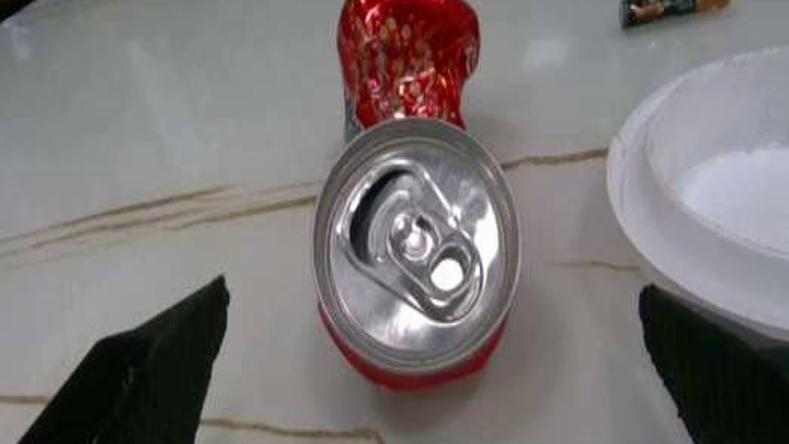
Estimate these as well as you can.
In this image, is the can narrower than 1.1 inches? Write 1 for yes and 0 for no.
Answer:
0
Say which is nearer to the lens: the can or the white round lid. Use a full sentence.
Answer:
Between the can and the white round lid, the one closer to the camera is the can.
What distance is there between the can and the white round lid? I need it in inches. A rough figure will do. Use a full sentence.
Answer:
The actual distance between the can and the white round lid is close to 4 inches.
